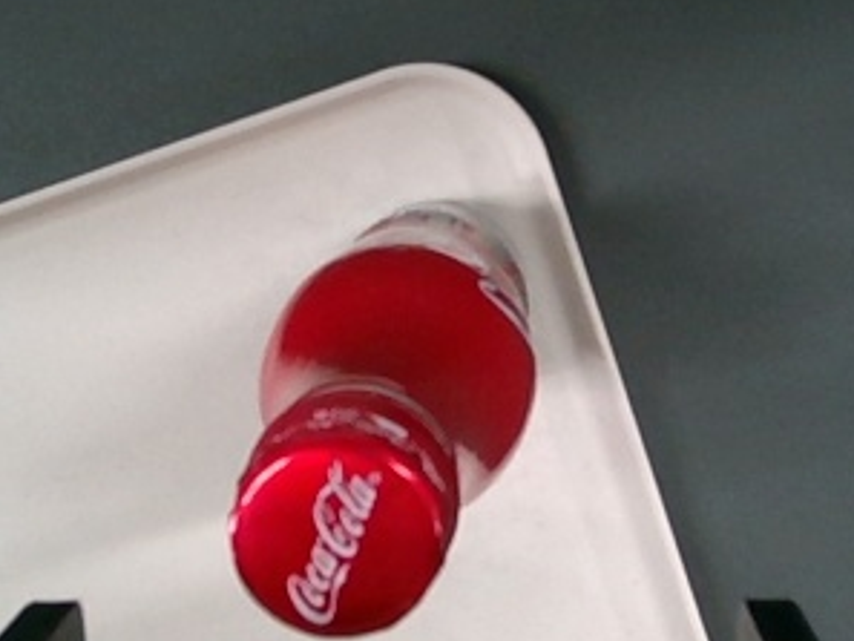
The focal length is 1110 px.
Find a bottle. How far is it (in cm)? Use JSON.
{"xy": [363, 464], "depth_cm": 13.5}
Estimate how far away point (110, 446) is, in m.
0.319
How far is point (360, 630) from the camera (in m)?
0.138
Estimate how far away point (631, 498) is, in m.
0.319
